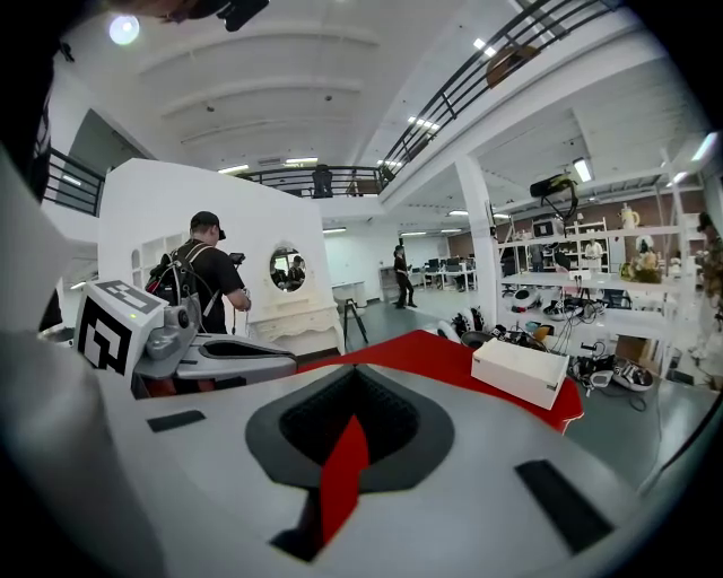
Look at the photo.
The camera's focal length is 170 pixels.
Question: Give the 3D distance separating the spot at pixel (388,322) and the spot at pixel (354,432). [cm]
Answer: 318.3 cm

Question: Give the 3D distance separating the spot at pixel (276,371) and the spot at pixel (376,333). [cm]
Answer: 292.5 cm

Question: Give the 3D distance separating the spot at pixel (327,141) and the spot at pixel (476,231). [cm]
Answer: 611.8 cm

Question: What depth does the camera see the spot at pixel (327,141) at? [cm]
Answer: 508.5 cm

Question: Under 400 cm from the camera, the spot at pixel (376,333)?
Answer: Yes

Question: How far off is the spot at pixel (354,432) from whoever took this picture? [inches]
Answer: 12.7 in

